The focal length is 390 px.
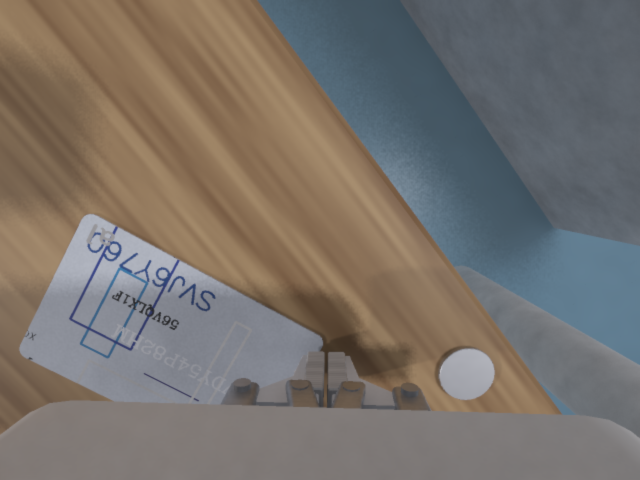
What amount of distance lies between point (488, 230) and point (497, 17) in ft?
1.478

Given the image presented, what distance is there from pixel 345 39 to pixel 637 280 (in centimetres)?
87.1

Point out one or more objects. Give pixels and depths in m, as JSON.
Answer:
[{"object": "coin", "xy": [466, 373], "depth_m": 0.130}, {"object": "card", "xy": [155, 325], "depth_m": 0.126}]

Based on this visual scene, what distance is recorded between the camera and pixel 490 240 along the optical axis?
2.917 feet

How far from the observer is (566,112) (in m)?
0.592

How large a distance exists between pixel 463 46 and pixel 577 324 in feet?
2.277

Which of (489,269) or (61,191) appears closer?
(61,191)

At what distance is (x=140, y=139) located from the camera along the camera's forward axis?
0.117 metres

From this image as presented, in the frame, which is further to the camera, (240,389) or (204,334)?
(204,334)

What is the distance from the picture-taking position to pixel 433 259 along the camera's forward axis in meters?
0.126

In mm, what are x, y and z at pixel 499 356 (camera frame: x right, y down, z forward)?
(61, 40, 132)

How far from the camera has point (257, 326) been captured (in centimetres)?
12.7

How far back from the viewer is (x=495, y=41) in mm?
625

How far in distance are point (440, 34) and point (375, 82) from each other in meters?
0.151

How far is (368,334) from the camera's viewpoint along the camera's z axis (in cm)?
12.9

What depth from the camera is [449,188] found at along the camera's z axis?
0.868 m

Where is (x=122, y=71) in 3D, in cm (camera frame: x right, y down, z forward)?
(-5.8, -5.0, 11.4)
